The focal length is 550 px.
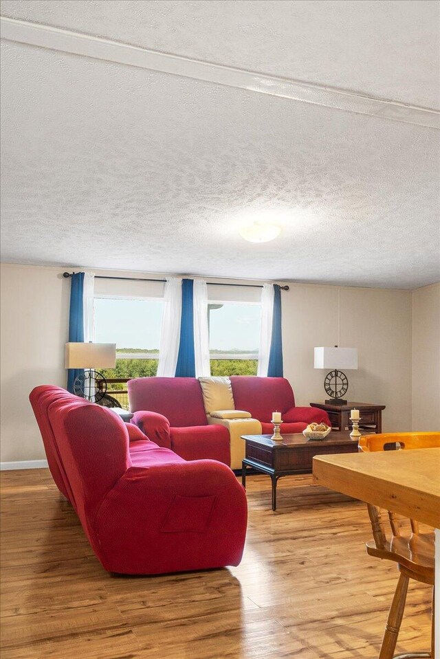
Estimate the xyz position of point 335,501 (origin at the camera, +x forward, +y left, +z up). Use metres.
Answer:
(4.90, -1.02, -1.53)

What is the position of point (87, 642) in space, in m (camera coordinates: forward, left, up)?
(2.43, 0.58, -1.38)

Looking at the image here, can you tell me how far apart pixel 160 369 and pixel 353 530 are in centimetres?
351

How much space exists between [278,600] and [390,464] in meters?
1.92

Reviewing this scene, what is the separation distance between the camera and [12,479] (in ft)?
19.0

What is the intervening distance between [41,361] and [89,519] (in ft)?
12.7

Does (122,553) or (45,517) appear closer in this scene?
(122,553)

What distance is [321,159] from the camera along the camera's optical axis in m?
3.43

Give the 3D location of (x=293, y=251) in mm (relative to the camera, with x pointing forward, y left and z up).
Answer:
(5945, -787, 843)

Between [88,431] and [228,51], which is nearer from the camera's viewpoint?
[228,51]

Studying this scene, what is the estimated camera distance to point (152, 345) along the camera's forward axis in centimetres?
734

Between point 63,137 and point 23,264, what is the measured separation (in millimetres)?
3749

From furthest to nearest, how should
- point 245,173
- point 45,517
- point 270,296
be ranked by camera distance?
point 270,296 → point 45,517 → point 245,173

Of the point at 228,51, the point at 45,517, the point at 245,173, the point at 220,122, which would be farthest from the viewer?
the point at 45,517

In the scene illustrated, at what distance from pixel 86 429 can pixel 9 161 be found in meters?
1.77

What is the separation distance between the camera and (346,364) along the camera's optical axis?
731 centimetres

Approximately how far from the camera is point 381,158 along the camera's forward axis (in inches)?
135

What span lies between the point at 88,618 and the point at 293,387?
5394 mm

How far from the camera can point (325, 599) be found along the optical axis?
2.89 m

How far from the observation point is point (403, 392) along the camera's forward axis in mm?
8453

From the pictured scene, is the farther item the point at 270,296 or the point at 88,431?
the point at 270,296

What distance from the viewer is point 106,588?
3.01 metres

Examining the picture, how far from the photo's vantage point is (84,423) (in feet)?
9.76
